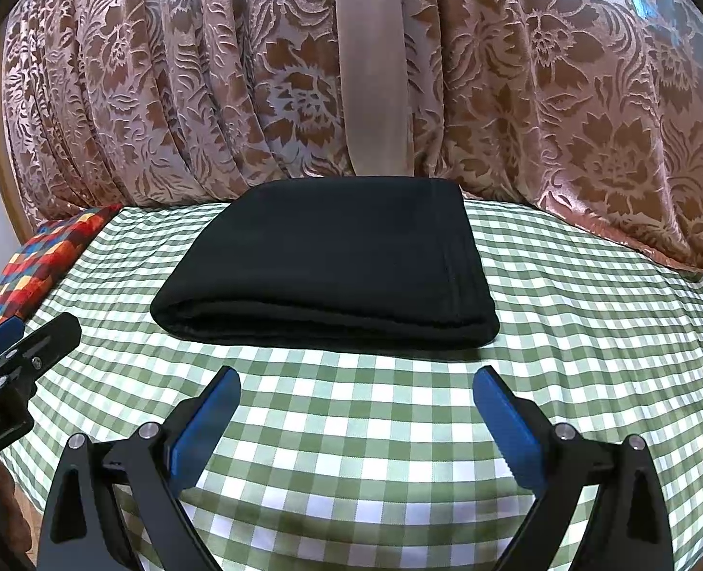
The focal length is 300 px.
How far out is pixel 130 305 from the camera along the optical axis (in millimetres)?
294

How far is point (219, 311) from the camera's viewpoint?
0.213 m

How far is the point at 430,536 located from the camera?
119 mm

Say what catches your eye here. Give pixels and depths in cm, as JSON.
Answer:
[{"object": "black pants", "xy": [326, 260], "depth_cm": 23.0}, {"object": "green checked bed", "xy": [365, 448], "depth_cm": 16.8}, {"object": "patterned curtain", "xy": [571, 111], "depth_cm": 27.7}]

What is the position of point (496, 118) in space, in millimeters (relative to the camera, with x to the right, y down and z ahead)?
(210, -242, 341)

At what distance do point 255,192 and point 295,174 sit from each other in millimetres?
143

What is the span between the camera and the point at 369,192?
0.304 metres

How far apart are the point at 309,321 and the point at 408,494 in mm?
135

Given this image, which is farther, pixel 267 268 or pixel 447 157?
pixel 447 157

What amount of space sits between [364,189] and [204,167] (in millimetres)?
332

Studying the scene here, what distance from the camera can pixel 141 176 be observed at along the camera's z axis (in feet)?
1.494

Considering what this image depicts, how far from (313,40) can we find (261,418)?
17.13 inches

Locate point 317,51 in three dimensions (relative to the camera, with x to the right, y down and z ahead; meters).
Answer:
(-0.047, -0.317, 0.305)

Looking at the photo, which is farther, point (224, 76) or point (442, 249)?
point (224, 76)

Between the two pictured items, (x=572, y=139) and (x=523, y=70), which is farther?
(x=572, y=139)

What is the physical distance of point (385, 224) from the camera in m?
0.267

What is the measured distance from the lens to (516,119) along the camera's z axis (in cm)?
32.7

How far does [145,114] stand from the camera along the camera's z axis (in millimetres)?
360
